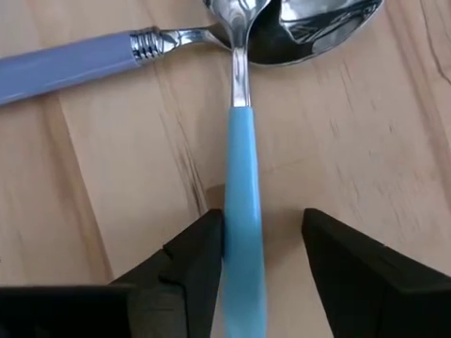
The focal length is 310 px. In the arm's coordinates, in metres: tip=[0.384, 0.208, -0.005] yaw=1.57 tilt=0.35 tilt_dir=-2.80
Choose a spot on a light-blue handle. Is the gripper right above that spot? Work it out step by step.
Light-blue handle: pixel (241, 188)
Spot straight below the gripper: (268, 221)
Gap right in the image ≈ -0.008 m
Gap up in the image ≈ 0.013 m
Image right, in the arm's axes = (cos(yaw), sin(yaw)) = (cos(1.57), sin(1.57)) = (0.001, 1.000)
Image up, in the arm's axes = (-sin(yaw), cos(yaw)) = (-1.000, 0.001)
Move = gap right × image right + gap up × image up = -0.008 × (0.001, 1.000) + 0.013 × (-1.000, 0.001) = (-0.013, -0.008) m
New position = tip + move = (0.384, 0.208) + (-0.013, -0.008) = (0.371, 0.200) m
Length of the move = √((-0.013)² + (-0.008)²) = 0.015 m
Lined up (within 0.02 m)? 0.015 < 0.02, so yes
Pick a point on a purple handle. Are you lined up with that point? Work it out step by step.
Purple handle: pixel (37, 69)
Spot straight below the gripper: (268, 221)
Gap right in the image ≈ -0.079 m
Gap up in the image ≈ 0.053 m
Image right, in the arm's axes = (cos(yaw), sin(yaw)) = (cos(1.57), sin(1.57)) = (0.001, 1.000)
Image up, in the arm's axes = (-sin(yaw), cos(yaw)) = (-1.000, 0.001)
Move = gap right × image right + gap up × image up = -0.079 × (0.001, 1.000) + 0.053 × (-1.000, 0.001) = (-0.053, -0.079) m
New position = tip + move = (0.384, 0.208) + (-0.053, -0.079) = (0.331, 0.129) m
Length of the move = √((-0.053)² + (-0.079)²) = 0.095 m
Lined up (within 0.02 m)? 0.095 ≥ 0.02, so no
